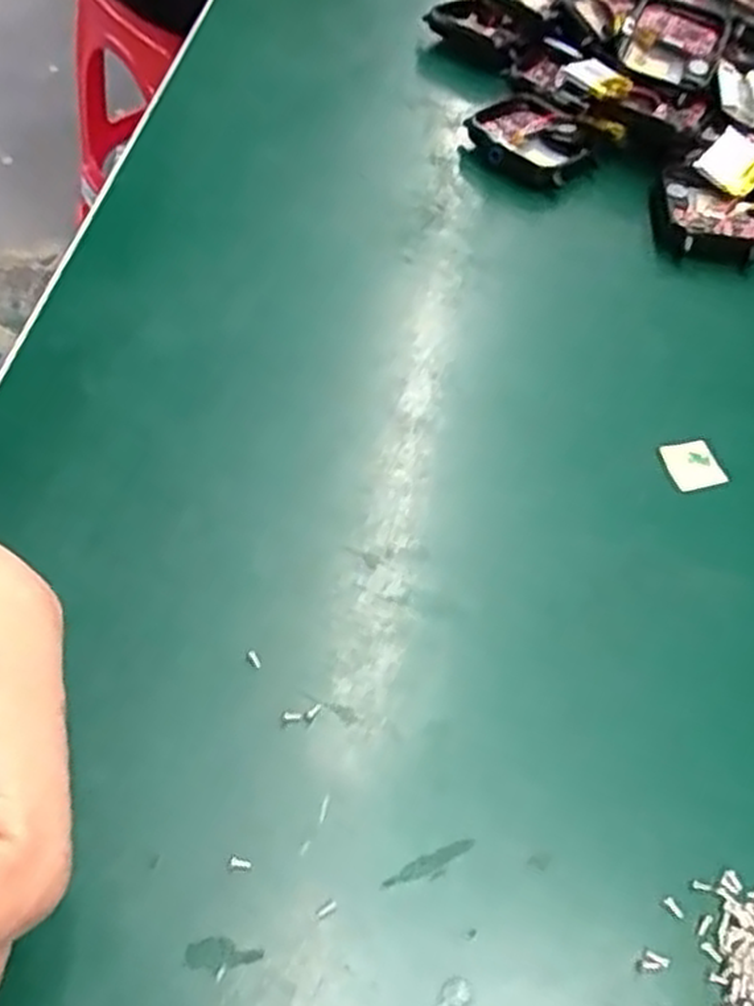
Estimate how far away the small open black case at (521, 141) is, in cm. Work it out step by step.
Endpoints: (473, 113), (587, 170)
Real size ≈ 4.8 cm
Size in the image = √((587 - 473)² + (170 - 113)²) = 127 px
Focal length ≈ 880 px
Depth = focal length × real size / size in the image = 880 × 4.8 / 127 = 33.3 cm
